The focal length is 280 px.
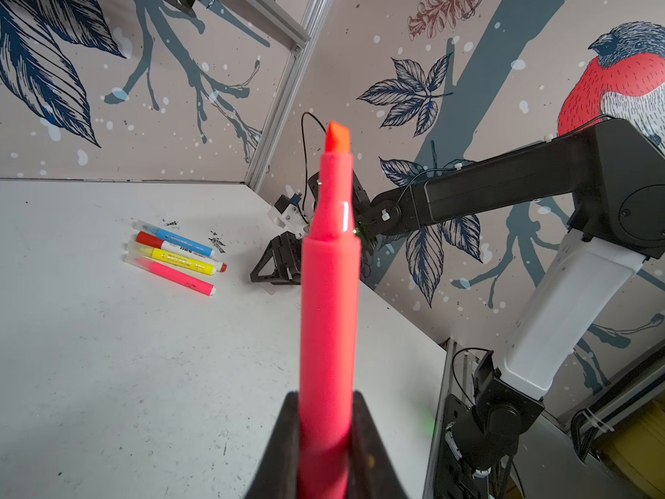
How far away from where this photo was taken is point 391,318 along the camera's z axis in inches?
26.10

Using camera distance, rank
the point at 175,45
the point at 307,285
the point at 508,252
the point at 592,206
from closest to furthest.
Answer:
1. the point at 307,285
2. the point at 592,206
3. the point at 175,45
4. the point at 508,252

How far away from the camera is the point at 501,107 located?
58.6 centimetres

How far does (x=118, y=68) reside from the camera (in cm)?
48.4

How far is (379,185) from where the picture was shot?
0.73 meters

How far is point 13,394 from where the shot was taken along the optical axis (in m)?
0.23

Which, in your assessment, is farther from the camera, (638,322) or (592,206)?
(638,322)

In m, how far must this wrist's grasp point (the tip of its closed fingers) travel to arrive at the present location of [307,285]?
0.05

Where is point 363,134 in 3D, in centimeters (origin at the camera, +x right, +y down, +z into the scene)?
(7.7, -27.9, 72.7)

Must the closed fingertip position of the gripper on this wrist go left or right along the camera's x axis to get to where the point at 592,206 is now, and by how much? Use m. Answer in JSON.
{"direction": "right", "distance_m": 0.277}

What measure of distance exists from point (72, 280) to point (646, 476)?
1.00 metres

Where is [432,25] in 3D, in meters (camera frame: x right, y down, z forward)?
(0.217, -0.459, 0.613)

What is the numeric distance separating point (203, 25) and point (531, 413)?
32.21 inches

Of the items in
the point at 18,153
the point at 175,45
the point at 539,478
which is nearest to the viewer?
the point at 18,153

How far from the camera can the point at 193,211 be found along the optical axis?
0.60 metres

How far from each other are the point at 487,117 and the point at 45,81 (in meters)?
0.80

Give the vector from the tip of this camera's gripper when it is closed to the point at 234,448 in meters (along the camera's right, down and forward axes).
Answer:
(-0.097, 0.143, 0.195)

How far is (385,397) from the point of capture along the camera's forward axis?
0.46 m

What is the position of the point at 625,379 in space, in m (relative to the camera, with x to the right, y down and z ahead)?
(0.581, 0.241, 0.585)

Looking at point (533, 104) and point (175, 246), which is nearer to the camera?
point (175, 246)

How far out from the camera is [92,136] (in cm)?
50.5

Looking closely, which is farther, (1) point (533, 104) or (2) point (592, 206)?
(1) point (533, 104)

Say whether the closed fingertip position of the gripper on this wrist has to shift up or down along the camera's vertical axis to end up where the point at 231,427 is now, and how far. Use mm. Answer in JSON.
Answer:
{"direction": "down", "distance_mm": 131}

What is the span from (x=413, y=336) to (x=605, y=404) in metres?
0.39

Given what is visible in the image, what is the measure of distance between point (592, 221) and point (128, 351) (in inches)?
20.29

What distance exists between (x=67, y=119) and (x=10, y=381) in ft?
1.40

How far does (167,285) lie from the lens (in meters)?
0.41
